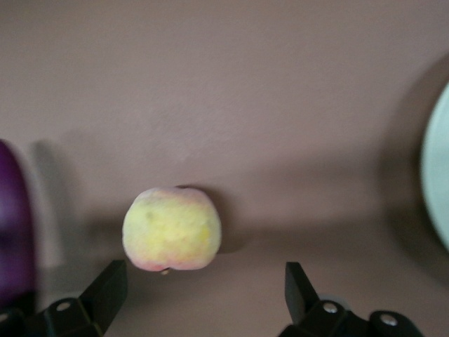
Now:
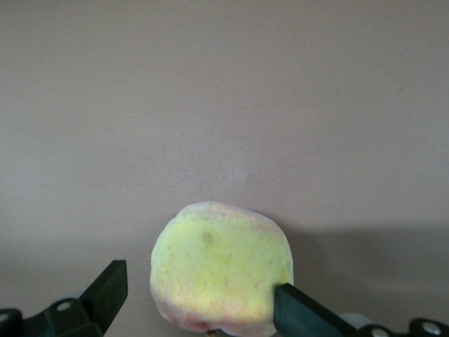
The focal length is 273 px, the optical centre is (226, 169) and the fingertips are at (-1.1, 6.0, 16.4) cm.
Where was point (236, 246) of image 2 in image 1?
[168, 218]
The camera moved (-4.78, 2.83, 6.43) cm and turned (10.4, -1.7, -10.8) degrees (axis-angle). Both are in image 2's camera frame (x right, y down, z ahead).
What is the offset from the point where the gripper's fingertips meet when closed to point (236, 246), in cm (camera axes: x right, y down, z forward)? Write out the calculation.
In image 1: (168, 218)
Lens distortion: small
Corrected for the turn = (168, 218) rotated by (-10.4, 1.7, 10.8) degrees = (161, 259)
Disparity in x = 161 - 236 = -75 px
Pixels from centre = 161 - 226 = -65 px
Depth = (focal length · move right - pixels from centre · move ahead) / disparity = (273 · (-4.78) - (-65) · 6.43) / (-75) = (-1304.94 - (-417.95)) / (-75) = -886.99 / (-75) = 11.8 cm
Right of the camera = (x - centre x) · depth / focal length = (236 - 226) · 11.8 / 273 = 0.4 cm
Down from the camera = (y - centre y) · depth / focal length = (246 - 169) · 11.8 / 273 = 3.3 cm
From the fingertips = (right, down, depth) - fingertips = (0.4, 3.3, 11.8) - (-1.1, 6.0, 16.4) = (1.5, -2.7, -4.6) cm
Between the fingers? no
